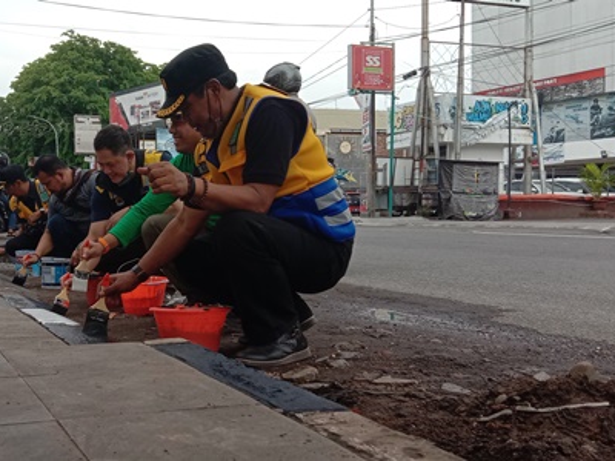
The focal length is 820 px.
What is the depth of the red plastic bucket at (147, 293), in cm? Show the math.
Opposite edges: (122, 309), (168, 281)
Physical size ≈ 29.8 cm
Size in pixels = sqrt((168 - 122)^2 + (309 - 281)^2) = 54 px
Depth = focal length * physical size / size in pixels = 820 * 29.8 / 54 = 452.5 cm
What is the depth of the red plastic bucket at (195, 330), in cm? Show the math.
Opposite edges: (151, 310), (224, 328)
Physical size ≈ 31.6 cm
Size in pixels = sqrt((224 - 151)^2 + (328 - 310)^2) = 75 px
Depth = focal length * physical size / size in pixels = 820 * 31.6 / 75 = 345.5 cm
